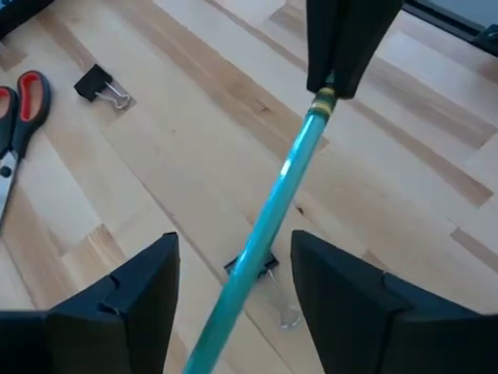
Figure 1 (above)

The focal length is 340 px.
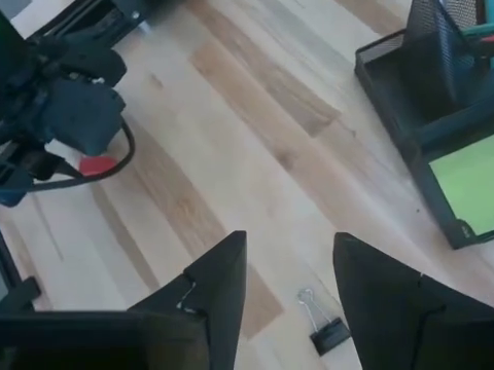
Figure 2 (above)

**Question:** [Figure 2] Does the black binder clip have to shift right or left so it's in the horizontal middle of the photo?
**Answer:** Left

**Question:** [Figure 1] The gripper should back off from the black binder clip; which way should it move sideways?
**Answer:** Right

